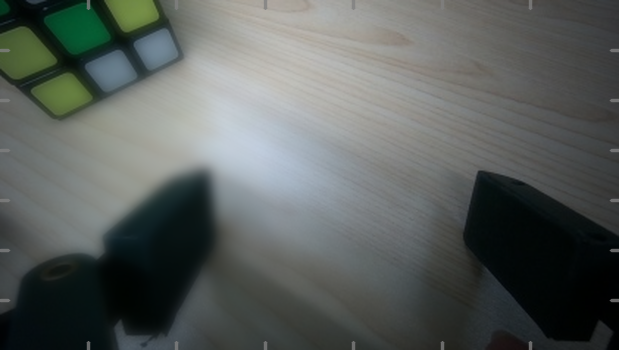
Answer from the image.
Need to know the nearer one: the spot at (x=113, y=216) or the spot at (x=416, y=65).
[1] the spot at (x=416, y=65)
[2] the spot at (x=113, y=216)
[2]
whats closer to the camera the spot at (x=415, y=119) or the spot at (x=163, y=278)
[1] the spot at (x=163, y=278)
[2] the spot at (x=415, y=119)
[1]
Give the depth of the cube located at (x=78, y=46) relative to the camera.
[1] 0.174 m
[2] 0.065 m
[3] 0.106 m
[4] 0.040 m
[3]
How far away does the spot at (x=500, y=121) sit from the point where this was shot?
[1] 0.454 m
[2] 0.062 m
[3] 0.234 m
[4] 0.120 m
[4]
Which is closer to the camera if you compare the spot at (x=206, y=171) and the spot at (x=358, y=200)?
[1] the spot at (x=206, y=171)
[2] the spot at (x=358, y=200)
[1]
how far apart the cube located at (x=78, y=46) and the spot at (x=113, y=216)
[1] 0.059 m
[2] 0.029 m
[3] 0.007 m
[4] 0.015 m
[1]
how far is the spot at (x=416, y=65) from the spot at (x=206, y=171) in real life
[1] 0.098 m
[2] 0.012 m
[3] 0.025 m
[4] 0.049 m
[1]
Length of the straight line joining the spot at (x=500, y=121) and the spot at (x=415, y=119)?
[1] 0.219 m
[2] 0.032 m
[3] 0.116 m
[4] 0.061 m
[2]
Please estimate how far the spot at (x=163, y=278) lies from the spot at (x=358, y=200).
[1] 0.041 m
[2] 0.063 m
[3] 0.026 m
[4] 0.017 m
[2]
